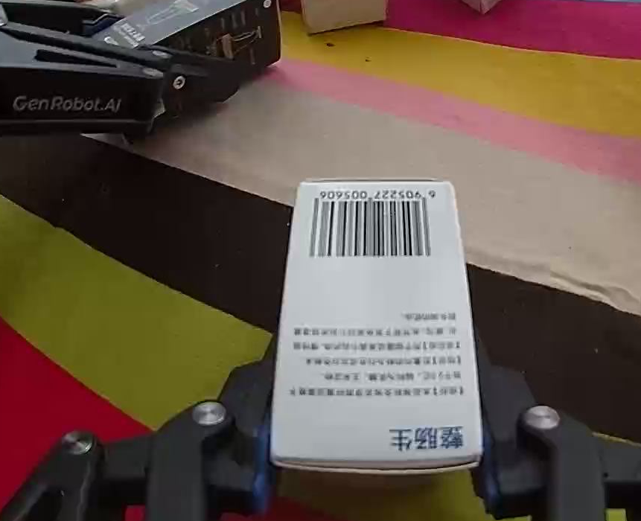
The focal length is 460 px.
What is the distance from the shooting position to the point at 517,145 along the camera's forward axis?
166 mm

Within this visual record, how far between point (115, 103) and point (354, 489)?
0.120 meters

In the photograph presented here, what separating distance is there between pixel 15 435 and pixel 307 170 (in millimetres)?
143

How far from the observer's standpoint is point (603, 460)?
0.066 m

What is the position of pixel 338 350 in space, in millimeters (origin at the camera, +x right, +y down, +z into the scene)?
(3, 17, 87)

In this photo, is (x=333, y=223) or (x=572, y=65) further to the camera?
(x=572, y=65)

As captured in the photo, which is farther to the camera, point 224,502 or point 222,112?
point 222,112

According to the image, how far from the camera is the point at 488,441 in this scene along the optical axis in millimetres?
76

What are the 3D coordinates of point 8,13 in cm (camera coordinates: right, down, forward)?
(-12.5, -8.8, 12.7)

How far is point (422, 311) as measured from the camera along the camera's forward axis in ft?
0.291

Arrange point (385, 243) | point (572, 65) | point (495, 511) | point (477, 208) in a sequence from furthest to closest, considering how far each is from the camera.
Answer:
point (572, 65) > point (477, 208) > point (385, 243) > point (495, 511)

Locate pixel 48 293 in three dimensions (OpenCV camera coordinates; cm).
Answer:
(-10.0, 1.4, 14.6)

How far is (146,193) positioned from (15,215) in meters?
0.067

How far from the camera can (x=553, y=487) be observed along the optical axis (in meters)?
0.059

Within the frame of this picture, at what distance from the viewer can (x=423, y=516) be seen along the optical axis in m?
0.104

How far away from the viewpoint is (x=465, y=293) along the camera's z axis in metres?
0.090

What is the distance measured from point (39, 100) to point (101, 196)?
76 mm

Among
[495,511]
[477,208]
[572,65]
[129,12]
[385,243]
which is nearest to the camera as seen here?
[495,511]

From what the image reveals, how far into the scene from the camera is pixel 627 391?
0.112 metres

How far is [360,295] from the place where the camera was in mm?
92

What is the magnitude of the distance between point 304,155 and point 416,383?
11.2 cm

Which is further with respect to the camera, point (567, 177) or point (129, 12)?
point (129, 12)

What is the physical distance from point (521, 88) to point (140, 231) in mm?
171
